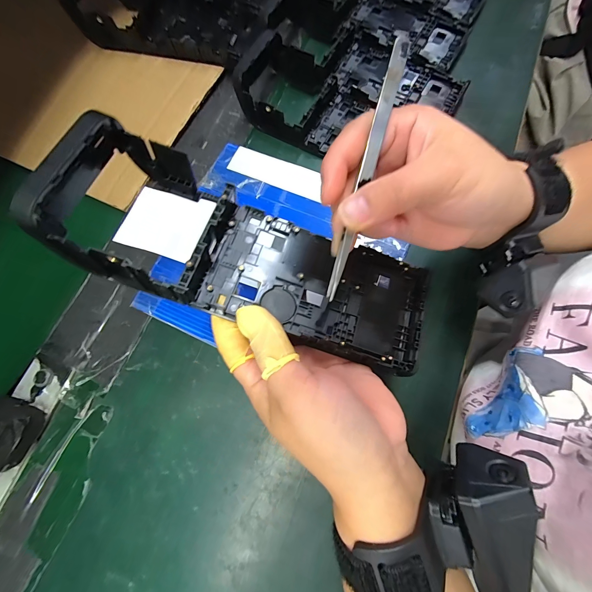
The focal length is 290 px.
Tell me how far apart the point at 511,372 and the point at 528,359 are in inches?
0.55

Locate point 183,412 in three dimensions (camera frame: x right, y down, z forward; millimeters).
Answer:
(-92, 96, 240)

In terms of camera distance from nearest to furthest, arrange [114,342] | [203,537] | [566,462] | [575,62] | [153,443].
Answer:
1. [566,462]
2. [203,537]
3. [153,443]
4. [114,342]
5. [575,62]

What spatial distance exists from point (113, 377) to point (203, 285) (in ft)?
0.485

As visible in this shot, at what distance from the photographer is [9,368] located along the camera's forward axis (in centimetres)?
36.7

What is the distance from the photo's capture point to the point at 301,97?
32.8cm

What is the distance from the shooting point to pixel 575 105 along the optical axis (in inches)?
20.39

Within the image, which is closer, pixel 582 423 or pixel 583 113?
pixel 582 423

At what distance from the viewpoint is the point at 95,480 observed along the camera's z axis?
229mm

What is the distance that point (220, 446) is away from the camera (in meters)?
0.233

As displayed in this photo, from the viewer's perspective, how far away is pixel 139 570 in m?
0.211

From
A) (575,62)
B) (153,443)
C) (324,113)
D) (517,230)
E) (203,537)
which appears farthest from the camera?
(575,62)

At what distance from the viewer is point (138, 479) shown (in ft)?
0.744

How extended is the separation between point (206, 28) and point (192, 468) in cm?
45.8

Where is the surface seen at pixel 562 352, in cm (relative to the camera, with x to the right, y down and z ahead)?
(15.9, 3.4, 17.3)

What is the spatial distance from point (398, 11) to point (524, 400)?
0.442 metres

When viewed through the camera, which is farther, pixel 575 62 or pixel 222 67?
pixel 575 62

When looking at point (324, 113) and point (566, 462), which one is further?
point (324, 113)

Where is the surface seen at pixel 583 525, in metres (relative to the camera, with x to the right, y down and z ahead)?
(0.125, 0.099, 0.123)

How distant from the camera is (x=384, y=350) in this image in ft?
0.596

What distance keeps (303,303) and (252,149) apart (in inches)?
8.07

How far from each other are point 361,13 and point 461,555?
513 millimetres

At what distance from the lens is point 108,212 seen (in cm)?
30.2
